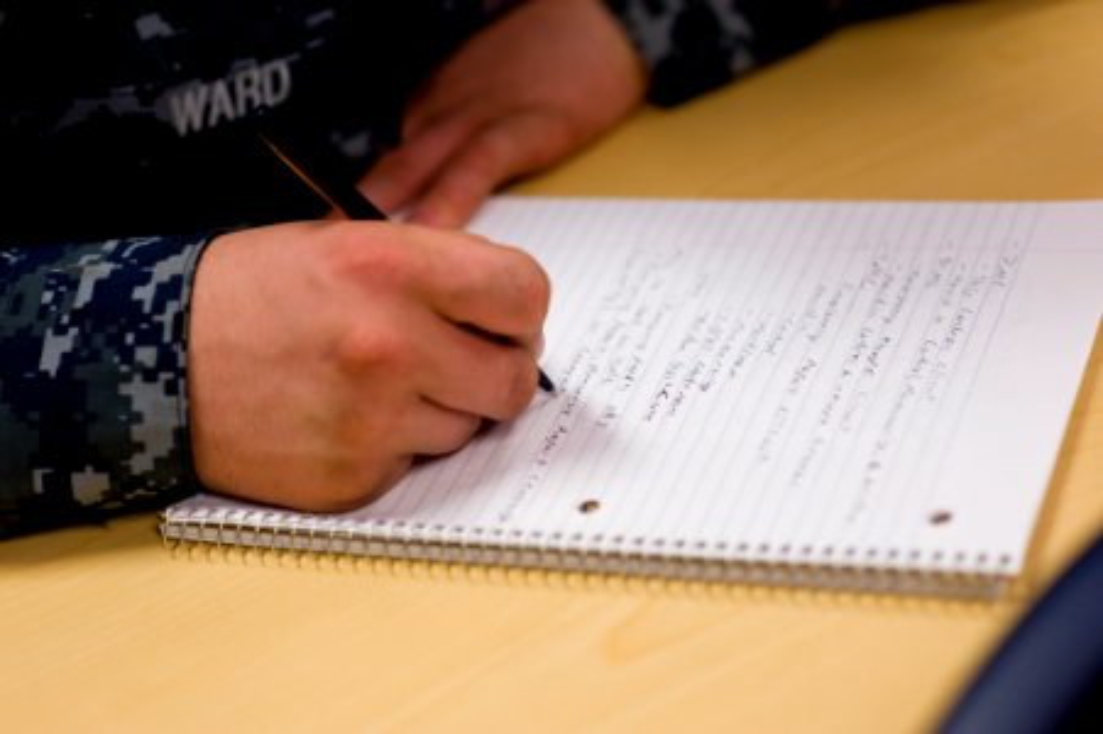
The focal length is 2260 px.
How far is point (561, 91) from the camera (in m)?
0.966
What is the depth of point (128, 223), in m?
0.892
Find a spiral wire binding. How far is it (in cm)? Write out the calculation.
Pixel: (588, 554)
Edge pixels: (162, 524), (1006, 583)
Span in pixels = √((1006 - 162)² + (583 - 524)²) = 846 px
Physical span ≈ 25.7 cm
Distance = focal length × physical span / span in pixels = 2260 × 25.7 / 846 = 68.7 cm
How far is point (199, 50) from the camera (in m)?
0.868
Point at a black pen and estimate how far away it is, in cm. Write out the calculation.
Pixel: (346, 201)
Edge pixels: (260, 130), (553, 385)
Span in pixels = √((553 - 260)² + (385 - 130)²) = 388 px
Physical span ≈ 13.3 cm
Distance = focal length × physical span / span in pixels = 2260 × 13.3 / 388 = 77.5 cm
